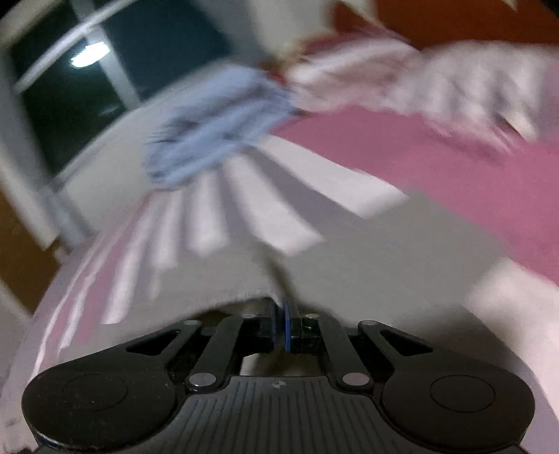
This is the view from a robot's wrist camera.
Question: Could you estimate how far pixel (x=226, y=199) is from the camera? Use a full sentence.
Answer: From where the picture was taken, pixel (x=226, y=199) is about 47.0 cm away.

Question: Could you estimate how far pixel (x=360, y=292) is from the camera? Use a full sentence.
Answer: From where the picture was taken, pixel (x=360, y=292) is about 19.3 cm away.

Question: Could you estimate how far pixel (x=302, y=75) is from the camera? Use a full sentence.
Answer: From where the picture was taken, pixel (x=302, y=75) is about 69.3 cm away.

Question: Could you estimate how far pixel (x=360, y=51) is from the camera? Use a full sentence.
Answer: From where the picture was taken, pixel (x=360, y=51) is about 66.9 cm away.

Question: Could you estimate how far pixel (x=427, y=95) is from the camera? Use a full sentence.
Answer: From where the picture was taken, pixel (x=427, y=95) is about 42.8 cm away.

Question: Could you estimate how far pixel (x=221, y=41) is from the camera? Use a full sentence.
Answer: From where the picture was taken, pixel (x=221, y=41) is about 134.0 cm away.

